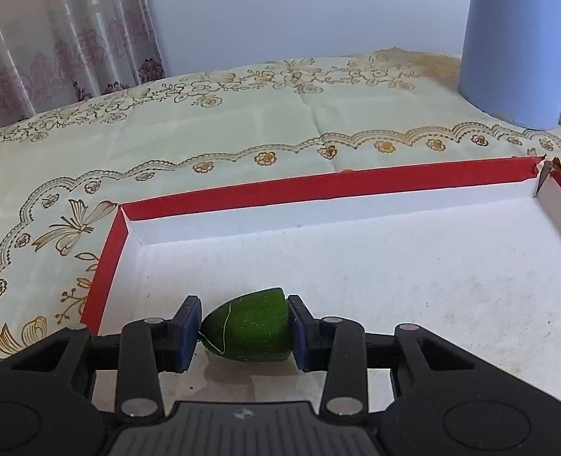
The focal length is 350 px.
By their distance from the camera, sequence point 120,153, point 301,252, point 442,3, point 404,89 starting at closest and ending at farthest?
point 301,252 → point 120,153 → point 404,89 → point 442,3

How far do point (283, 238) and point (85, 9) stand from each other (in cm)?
103.5

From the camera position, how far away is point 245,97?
383mm

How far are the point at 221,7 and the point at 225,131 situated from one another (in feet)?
2.817

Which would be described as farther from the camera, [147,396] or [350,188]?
[350,188]

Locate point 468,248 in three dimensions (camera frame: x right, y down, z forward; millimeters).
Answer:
(120, 13, 201)

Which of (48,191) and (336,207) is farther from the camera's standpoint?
(48,191)

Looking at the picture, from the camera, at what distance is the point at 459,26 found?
866 millimetres

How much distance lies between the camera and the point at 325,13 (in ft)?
2.996

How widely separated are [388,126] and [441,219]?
135 millimetres

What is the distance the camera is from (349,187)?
8.36 inches

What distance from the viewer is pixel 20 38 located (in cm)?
59.1

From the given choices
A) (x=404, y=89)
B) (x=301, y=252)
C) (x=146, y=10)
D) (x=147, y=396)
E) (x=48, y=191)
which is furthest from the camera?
(x=146, y=10)

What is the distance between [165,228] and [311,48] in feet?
3.214

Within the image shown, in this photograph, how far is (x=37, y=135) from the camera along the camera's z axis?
38.4cm

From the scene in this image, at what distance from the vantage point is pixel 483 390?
0.062 metres

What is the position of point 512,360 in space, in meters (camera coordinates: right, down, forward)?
(0.125, 0.070, 0.147)

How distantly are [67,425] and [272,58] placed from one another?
3.763 ft

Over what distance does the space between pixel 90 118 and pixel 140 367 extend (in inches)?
16.78

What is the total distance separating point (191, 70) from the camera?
1106mm

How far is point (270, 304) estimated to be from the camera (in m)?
0.134

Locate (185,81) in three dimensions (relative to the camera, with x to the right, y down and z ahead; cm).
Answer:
(-12.8, -20.2, 44.1)

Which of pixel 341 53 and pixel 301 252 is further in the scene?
pixel 341 53
